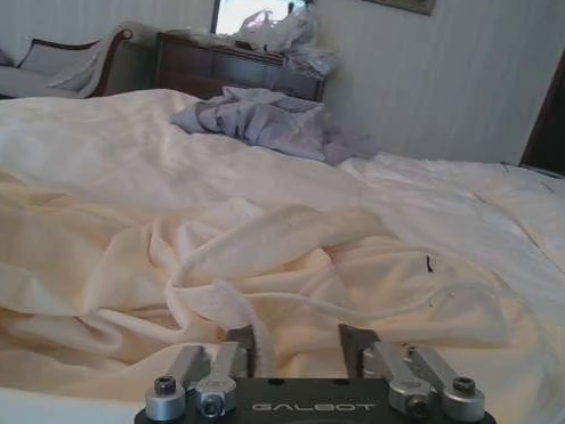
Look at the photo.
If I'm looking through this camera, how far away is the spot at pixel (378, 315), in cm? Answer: approx. 27.2cm
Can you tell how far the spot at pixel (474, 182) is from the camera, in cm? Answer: approx. 116.6cm
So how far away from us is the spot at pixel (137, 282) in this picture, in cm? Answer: approx. 29.5cm
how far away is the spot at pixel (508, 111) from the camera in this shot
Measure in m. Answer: approx. 3.332m
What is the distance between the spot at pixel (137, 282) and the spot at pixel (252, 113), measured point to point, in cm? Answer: approx. 82.0cm
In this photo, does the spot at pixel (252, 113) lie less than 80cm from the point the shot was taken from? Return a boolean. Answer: false
